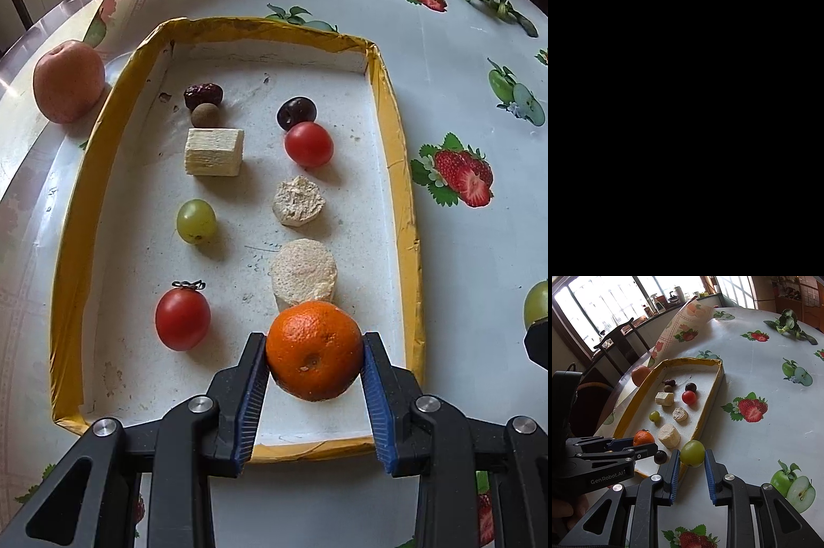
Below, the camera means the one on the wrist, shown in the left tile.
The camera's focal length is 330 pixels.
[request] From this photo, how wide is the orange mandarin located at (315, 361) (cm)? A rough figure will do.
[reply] 3 cm
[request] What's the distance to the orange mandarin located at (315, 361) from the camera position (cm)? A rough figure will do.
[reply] 10 cm
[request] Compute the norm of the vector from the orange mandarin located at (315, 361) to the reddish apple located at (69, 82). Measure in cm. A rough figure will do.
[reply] 27 cm
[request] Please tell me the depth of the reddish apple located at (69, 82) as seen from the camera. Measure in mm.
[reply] 175 mm
